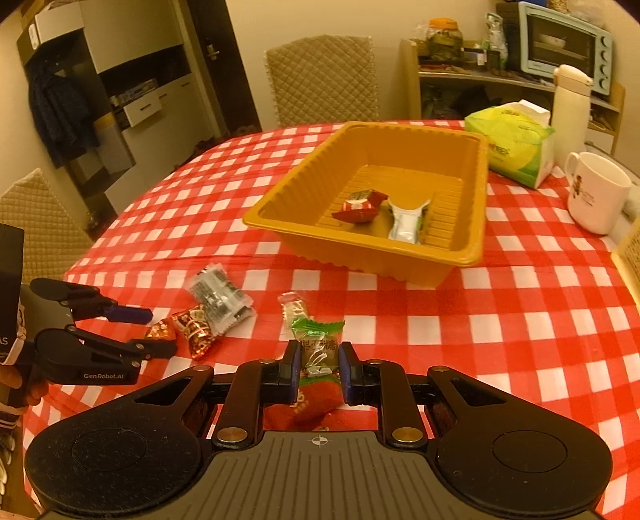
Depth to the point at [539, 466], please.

Approximately 3.8 centimetres

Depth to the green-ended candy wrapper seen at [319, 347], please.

Approximately 13.6 centimetres

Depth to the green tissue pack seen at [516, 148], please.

Approximately 32.3 centimetres

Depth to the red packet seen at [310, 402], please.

Approximately 19.7 centimetres

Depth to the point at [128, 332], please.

Approximately 29.5 centimetres

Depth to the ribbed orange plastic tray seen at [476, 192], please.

Approximately 24.7 centimetres

